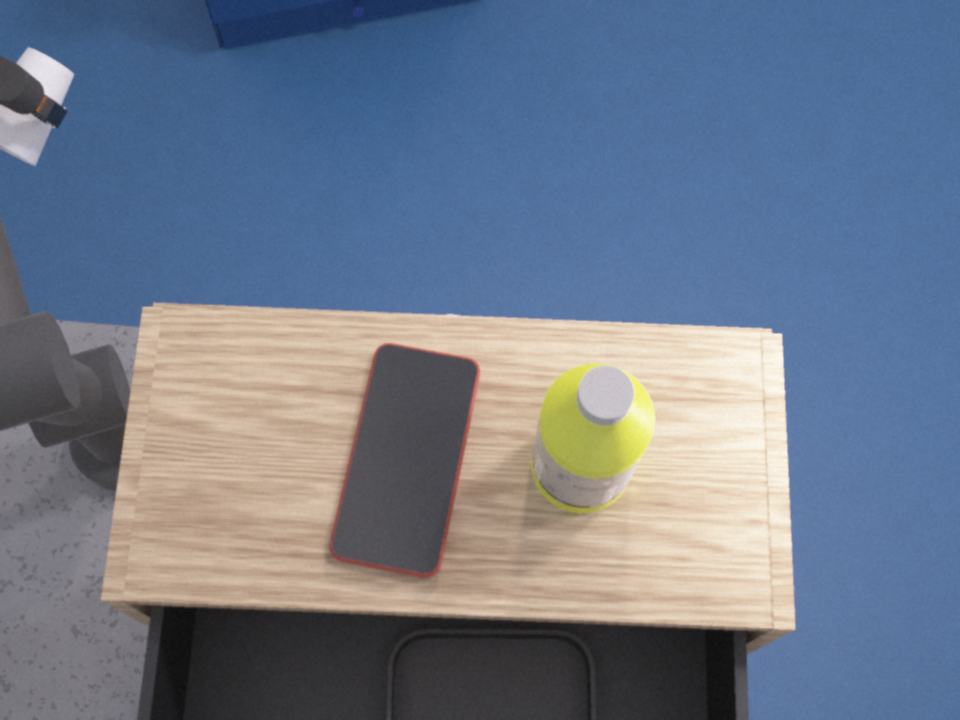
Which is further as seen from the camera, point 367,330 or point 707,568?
point 367,330

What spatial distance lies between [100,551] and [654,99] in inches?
65.20

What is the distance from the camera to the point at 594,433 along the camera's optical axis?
2.219 ft

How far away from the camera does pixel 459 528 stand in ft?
2.580

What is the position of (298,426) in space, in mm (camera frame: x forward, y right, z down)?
(808, -119, 44)

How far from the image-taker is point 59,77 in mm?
1387

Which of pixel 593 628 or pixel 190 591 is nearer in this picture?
pixel 190 591

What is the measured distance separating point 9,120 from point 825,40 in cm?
185.5

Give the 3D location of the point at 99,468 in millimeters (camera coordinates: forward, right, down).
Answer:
(1347, -416, 118)

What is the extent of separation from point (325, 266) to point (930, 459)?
122.7cm

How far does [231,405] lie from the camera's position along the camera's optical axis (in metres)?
0.812

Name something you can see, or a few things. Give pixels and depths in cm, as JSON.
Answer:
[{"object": "bottle", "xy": [590, 437], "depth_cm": 67.9}]

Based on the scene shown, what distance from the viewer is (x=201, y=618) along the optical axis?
2.951 feet

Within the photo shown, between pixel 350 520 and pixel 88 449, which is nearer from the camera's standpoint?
pixel 350 520

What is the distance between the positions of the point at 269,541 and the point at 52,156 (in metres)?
1.973

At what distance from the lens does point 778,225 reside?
250.2cm

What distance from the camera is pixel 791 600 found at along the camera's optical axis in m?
0.774

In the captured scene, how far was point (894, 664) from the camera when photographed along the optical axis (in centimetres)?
221.0
